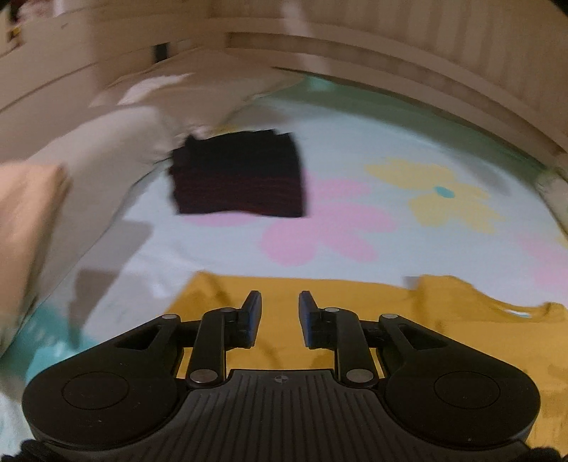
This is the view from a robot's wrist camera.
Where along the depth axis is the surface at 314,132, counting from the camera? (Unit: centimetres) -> 55.3 centimetres
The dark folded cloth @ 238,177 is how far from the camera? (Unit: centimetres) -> 38.1 centimetres
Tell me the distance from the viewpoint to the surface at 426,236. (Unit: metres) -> 0.359 metres
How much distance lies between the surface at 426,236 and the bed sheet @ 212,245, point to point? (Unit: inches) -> 11.9 inches
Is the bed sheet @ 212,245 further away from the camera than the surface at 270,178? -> Nope
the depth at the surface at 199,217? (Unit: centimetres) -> 33.6 centimetres
